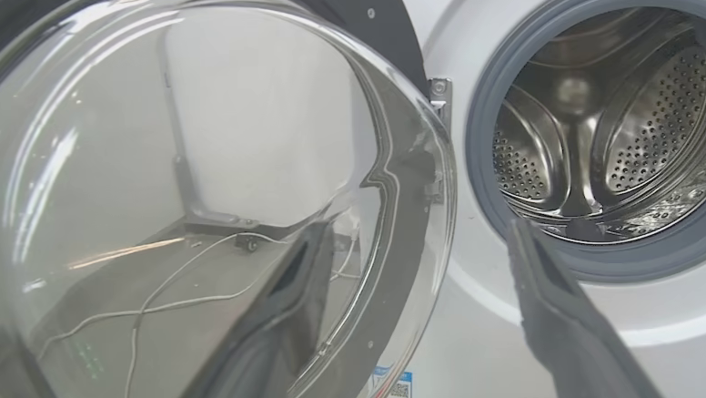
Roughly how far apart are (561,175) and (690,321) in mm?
240

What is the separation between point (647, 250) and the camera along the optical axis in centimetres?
48.6

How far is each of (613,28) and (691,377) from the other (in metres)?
0.437

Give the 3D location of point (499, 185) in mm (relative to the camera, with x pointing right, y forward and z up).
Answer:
(176, 523, 16)

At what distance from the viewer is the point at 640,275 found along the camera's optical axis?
0.481 metres

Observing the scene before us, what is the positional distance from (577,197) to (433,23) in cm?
27.1

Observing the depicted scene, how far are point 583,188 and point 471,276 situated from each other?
178 mm

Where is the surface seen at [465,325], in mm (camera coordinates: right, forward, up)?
(144, 564, -165)

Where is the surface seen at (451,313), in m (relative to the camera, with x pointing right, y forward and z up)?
(0.126, 0.564, -0.149)

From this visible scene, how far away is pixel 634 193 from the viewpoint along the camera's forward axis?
48.9cm

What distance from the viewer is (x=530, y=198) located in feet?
1.752

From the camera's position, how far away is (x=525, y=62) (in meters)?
0.445

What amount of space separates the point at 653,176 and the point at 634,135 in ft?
0.178

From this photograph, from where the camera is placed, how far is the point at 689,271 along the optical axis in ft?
1.519

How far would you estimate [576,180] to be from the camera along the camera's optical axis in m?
0.511

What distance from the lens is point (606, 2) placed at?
0.395 m

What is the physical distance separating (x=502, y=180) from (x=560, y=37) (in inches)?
6.85

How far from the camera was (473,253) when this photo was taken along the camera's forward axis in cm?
54.2
